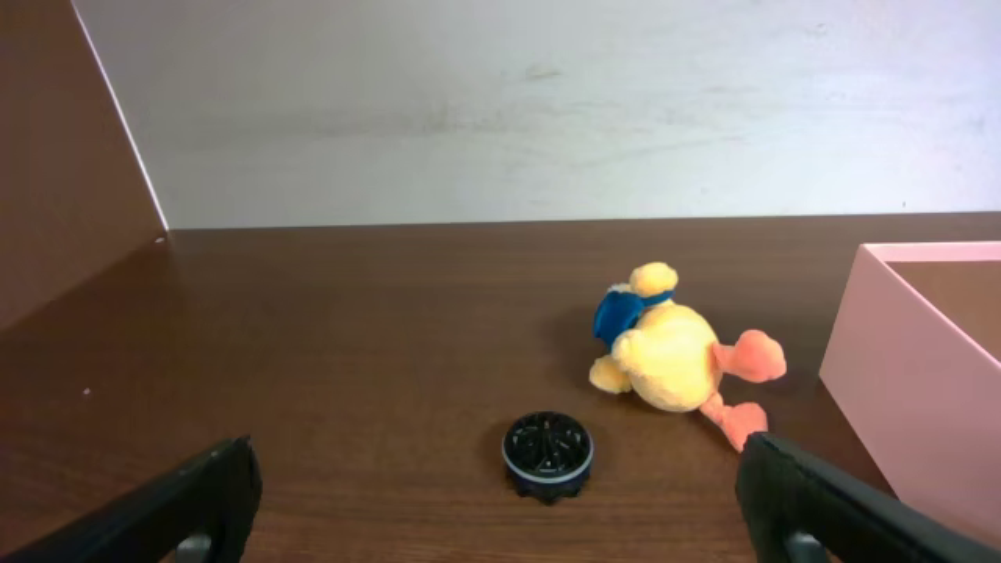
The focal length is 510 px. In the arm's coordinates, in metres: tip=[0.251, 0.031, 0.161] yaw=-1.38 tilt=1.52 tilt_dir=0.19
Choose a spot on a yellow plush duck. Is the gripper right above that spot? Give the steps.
Yellow plush duck: at (668, 360)
Spot straight below the gripper: below the image
Offset right in the image ≈ 0.092 m
Offset up in the image ≈ 0.177 m
Image right, in the arm's axes = (cos(yaw), sin(yaw)) = (cos(-1.38), sin(-1.38)) = (0.190, -0.982)
Image up, in the arm's axes = (-sin(yaw), cos(yaw)) = (0.982, 0.190)
Move = offset right × image right + offset up × image up = 0.092 × (0.190, -0.982) + 0.177 × (0.982, 0.190) = (0.191, -0.057) m
Goal = tip + move = (0.251, 0.031) + (0.191, -0.057) = (0.442, -0.026) m
Distance to move = √(0.191² + (-0.057)²) = 0.199 m
Lined up (within 0.02 m)? 0.199 ≥ 0.02, so no
